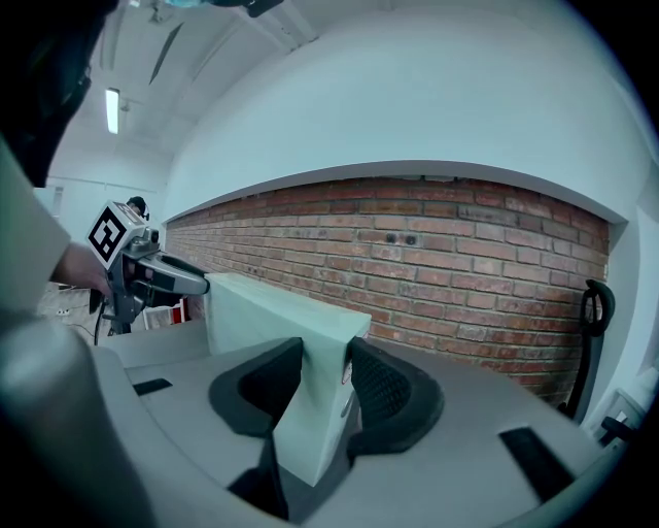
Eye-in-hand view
<question>Work out how far the box @ (270, 310) is from the camera's viewpoint. (Unit: millimetres) Format: JSON</question>
<answer>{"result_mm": 117}</answer>
<question>Work out how far point (356, 326) is from the camera's viewpoint. (Unit: millimetres) Format: JSON</question>
<answer>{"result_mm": 111}</answer>
<question>Work out how far point (201, 328) is from the camera's viewpoint. (Unit: millimetres) Format: JSON</question>
<answer>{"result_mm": 524}</answer>
<question>Work out how far point (361, 167) is from the camera's viewpoint. (Unit: millimetres) Format: JSON</question>
<answer>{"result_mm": 478}</answer>
<question>Work out how far point (461, 190) is from the camera's viewpoint. (Unit: millimetres) Format: JSON</question>
<answer>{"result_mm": 414}</answer>
